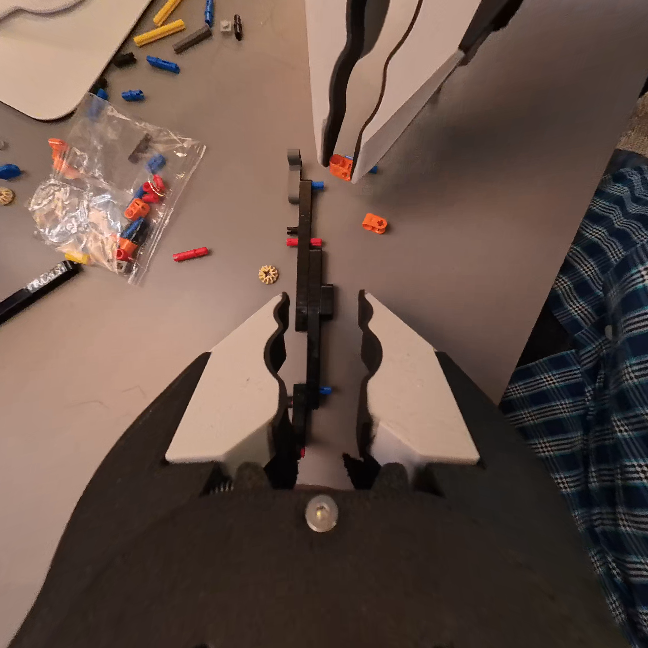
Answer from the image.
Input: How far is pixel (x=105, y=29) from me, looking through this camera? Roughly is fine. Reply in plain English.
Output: Along the camera's viewing axis, pixel (x=105, y=29) is 21 centimeters out.
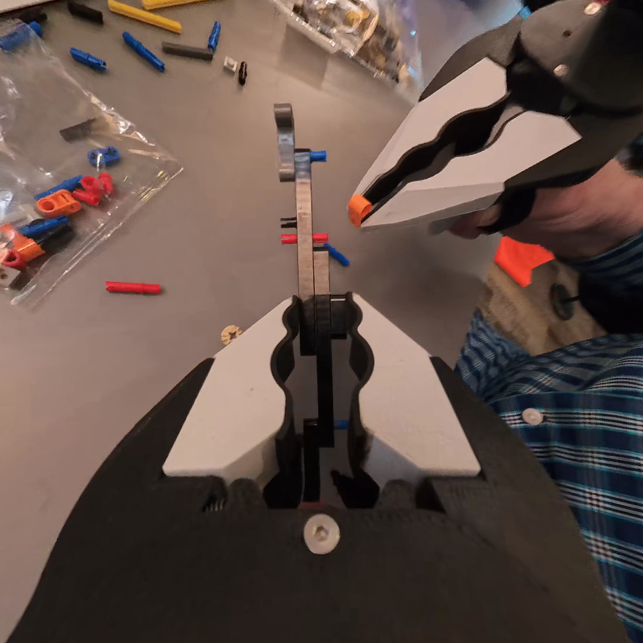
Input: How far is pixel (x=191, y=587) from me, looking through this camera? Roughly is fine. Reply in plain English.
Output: Along the camera's viewing axis, pixel (x=191, y=587) is 4 centimeters out.
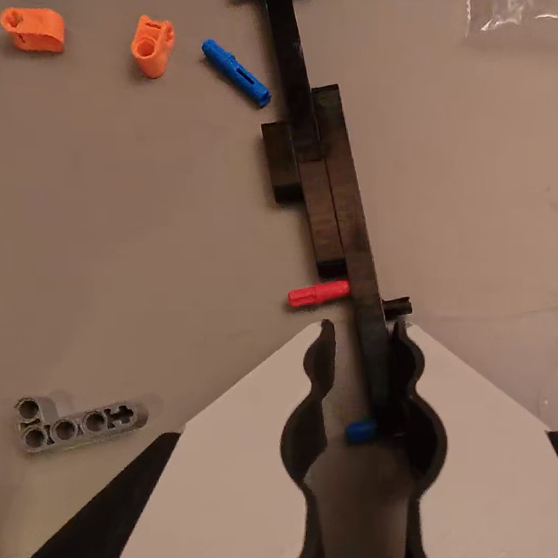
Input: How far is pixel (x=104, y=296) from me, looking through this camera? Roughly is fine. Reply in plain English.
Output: Along the camera's viewing axis, pixel (x=104, y=296) is 17 centimeters out.
